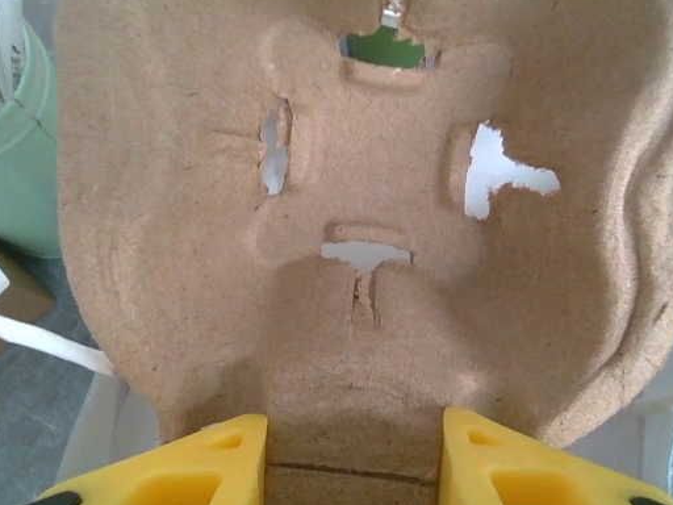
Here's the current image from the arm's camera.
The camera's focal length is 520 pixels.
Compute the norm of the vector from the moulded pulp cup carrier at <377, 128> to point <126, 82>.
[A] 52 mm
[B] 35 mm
[A]
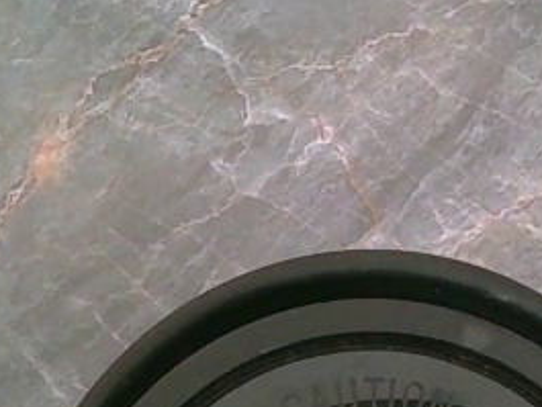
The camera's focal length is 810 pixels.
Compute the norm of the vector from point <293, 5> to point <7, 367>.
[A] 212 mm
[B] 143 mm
[B]
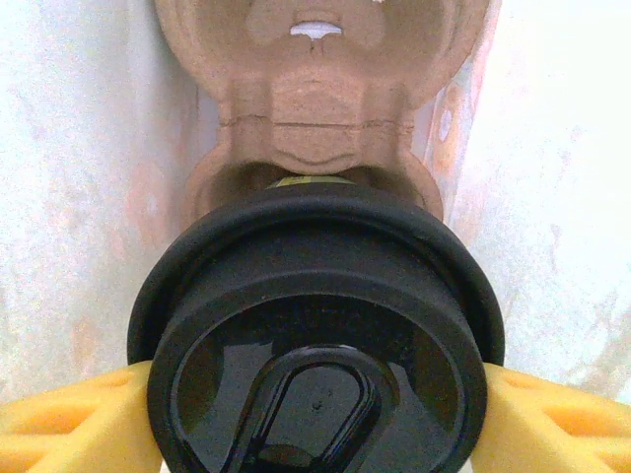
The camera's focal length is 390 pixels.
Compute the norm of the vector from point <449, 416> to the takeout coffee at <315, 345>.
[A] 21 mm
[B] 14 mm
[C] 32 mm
[C]
